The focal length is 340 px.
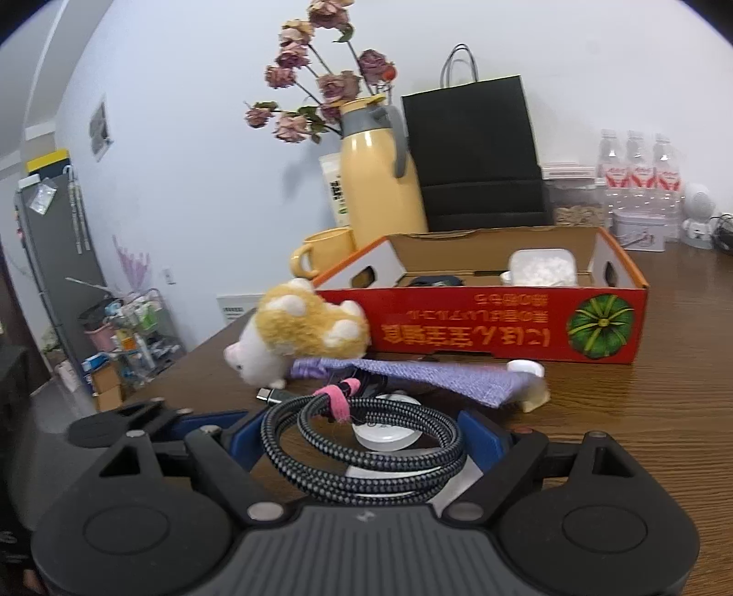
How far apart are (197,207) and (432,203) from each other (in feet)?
3.169

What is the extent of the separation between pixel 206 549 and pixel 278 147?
103.3 centimetres

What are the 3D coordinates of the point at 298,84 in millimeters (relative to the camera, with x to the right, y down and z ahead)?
(-194, -685, 752)

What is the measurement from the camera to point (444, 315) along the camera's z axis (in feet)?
0.943

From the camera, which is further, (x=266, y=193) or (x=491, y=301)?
(x=266, y=193)

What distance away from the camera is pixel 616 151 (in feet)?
1.556

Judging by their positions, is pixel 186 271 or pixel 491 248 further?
pixel 186 271

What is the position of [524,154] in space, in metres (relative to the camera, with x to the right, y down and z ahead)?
(0.282, -0.318, 0.507)

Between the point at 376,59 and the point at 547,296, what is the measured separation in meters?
0.539

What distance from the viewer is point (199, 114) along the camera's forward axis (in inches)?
36.50

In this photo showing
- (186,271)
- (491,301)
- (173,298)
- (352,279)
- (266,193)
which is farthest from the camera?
(173,298)

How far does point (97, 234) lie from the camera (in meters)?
1.781

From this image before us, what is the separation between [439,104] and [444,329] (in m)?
0.508

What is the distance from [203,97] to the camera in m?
0.885

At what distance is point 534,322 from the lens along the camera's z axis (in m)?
0.253

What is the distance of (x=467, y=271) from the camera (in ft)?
1.604

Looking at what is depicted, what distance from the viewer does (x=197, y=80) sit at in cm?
85.5
